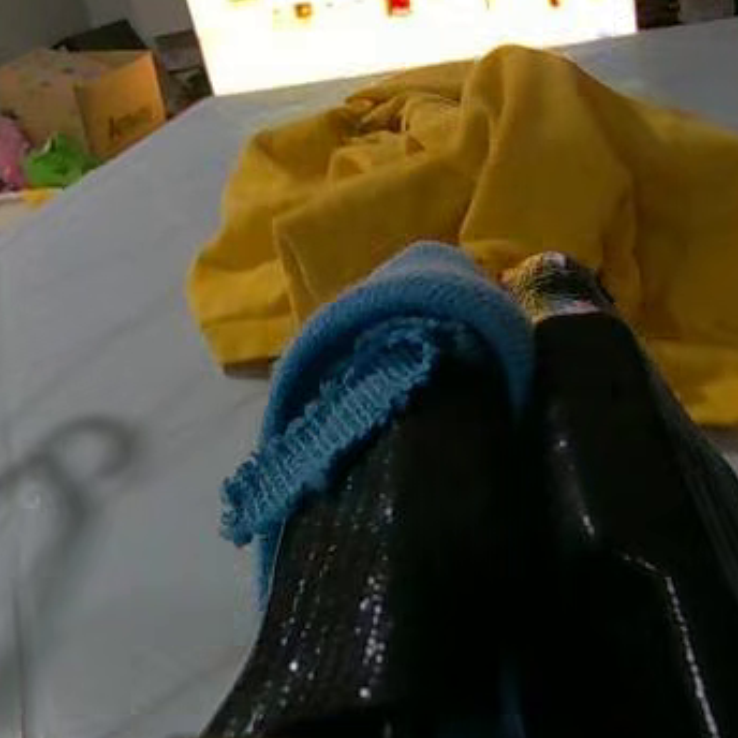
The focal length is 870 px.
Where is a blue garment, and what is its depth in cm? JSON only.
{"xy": [370, 348], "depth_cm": 7.0}
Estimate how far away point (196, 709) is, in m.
0.21
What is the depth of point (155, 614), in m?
0.24
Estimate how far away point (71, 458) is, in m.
0.32
